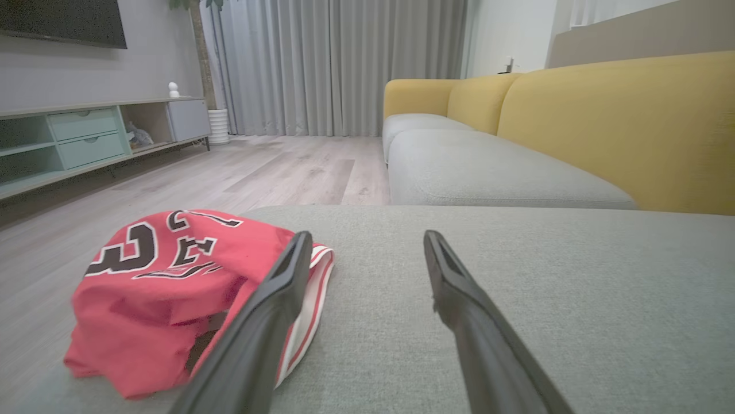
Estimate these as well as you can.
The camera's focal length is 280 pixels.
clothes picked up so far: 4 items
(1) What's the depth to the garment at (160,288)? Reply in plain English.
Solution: Close to 18 cm.
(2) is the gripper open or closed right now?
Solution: open
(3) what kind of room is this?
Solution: a living room
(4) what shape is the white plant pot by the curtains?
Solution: roughly cylindrical
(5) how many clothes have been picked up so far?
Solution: 4 items
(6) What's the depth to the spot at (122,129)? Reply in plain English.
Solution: Depth: 172 cm.
